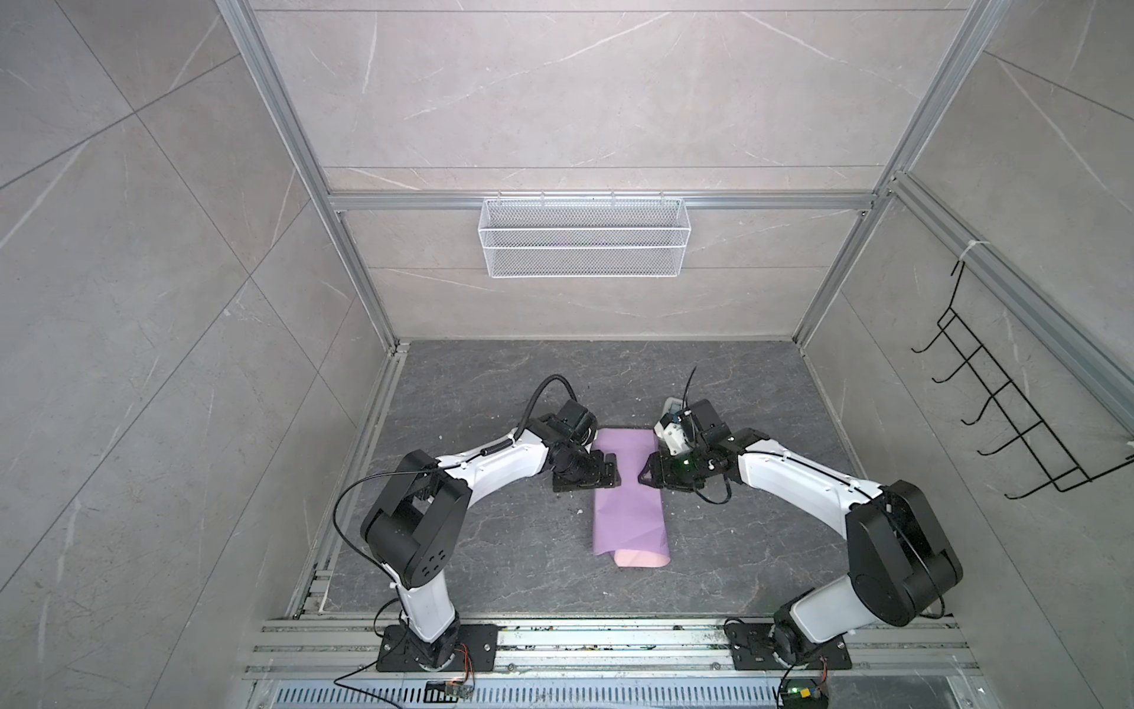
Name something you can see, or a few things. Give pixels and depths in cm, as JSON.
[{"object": "aluminium base rail", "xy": [693, 655], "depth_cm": 74.6}]
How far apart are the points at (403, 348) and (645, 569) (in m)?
0.878
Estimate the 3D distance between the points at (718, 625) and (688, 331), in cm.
74.9
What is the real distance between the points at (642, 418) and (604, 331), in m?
0.313
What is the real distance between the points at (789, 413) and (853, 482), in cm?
61.0
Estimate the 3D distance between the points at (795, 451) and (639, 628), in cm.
53.8
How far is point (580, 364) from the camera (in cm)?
117.3
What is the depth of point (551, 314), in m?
1.193
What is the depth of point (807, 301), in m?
1.172
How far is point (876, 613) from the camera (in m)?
0.472
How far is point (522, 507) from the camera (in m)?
0.919
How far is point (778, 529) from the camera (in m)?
0.891
